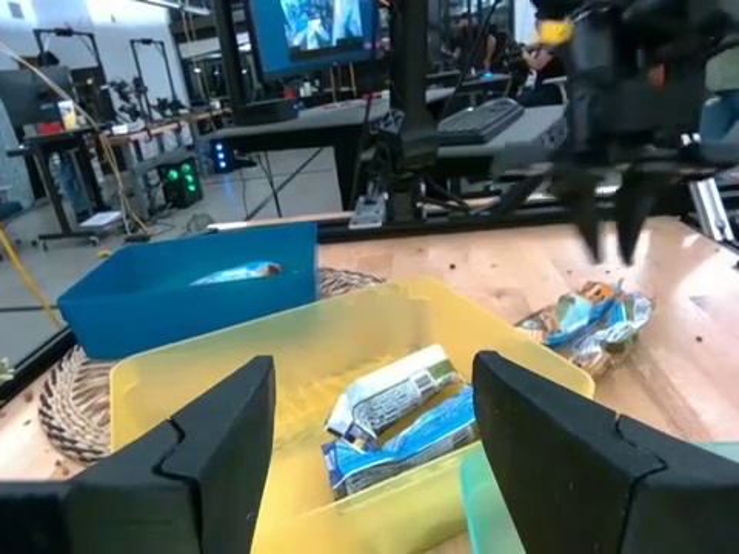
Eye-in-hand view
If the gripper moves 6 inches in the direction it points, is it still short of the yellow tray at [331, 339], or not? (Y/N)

Y

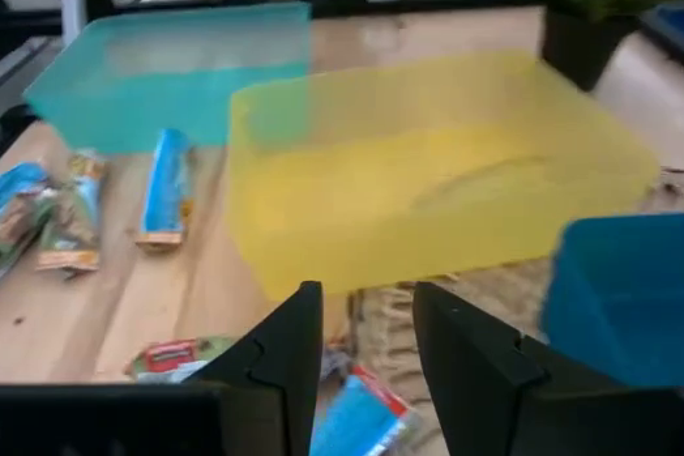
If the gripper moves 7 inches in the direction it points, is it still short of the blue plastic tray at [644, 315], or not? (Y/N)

N

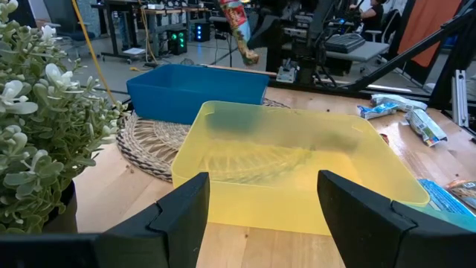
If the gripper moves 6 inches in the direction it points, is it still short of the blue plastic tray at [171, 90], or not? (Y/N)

Y

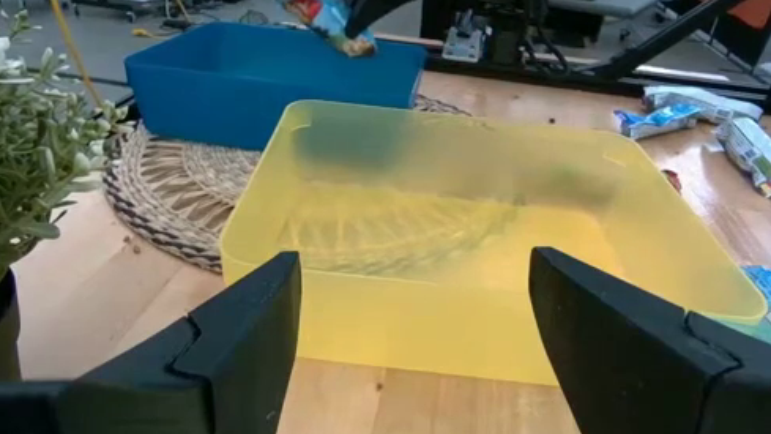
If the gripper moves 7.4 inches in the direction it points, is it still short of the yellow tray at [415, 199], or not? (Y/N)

Y

